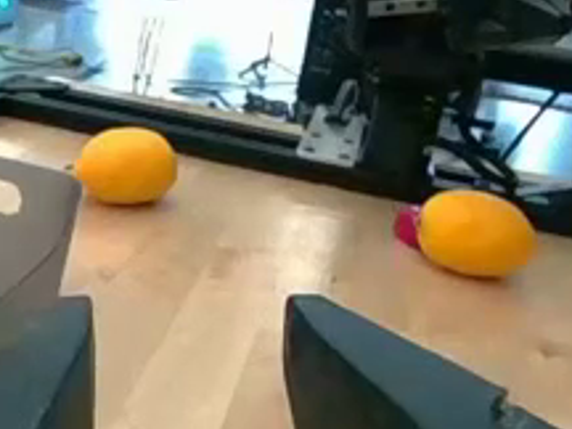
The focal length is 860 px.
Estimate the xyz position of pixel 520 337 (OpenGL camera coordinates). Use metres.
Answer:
(0.136, -0.074, -0.553)

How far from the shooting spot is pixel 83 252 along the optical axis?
542mm

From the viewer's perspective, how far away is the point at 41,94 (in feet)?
2.66

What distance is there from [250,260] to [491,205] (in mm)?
167

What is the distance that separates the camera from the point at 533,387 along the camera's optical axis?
50.0 cm

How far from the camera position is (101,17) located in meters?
5.04

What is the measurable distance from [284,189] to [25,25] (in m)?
4.46

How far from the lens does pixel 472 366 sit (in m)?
0.51

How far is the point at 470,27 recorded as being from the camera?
562 millimetres

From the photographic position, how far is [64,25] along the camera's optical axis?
15.895ft

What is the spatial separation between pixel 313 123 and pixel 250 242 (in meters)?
0.25

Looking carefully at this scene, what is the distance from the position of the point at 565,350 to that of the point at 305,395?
483 millimetres

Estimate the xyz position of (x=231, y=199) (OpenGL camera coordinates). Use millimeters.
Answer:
(-45, 12, -681)

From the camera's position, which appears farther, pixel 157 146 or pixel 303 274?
pixel 157 146

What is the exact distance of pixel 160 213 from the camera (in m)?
0.63

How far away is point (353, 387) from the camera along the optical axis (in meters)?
0.08

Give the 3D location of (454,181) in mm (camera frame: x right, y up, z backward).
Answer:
(136, 28, -762)

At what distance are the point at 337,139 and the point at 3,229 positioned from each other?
0.41 m
